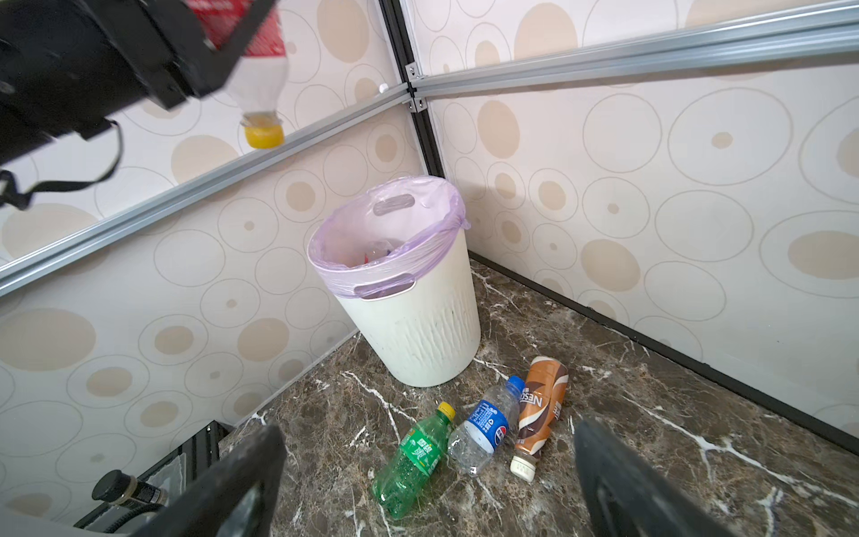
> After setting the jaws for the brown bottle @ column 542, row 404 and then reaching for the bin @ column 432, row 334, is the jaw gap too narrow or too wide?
Too narrow
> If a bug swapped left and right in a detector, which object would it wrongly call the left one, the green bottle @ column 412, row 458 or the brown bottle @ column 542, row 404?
The brown bottle
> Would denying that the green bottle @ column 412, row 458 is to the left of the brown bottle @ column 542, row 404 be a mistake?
Yes
